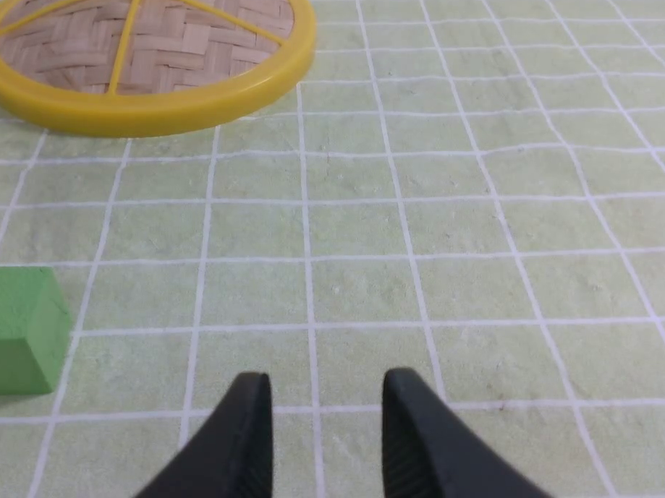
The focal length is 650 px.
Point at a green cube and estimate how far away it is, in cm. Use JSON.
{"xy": [0, 334], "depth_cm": 22.5}
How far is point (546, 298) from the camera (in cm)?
28.1
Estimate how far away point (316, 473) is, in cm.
22.4
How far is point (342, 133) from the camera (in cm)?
37.2
